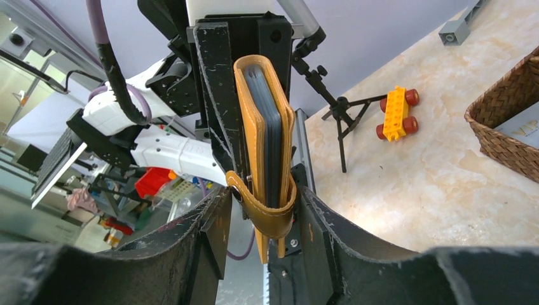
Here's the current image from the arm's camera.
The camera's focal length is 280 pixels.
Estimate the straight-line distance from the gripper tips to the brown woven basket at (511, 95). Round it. Approx. 0.36 meters
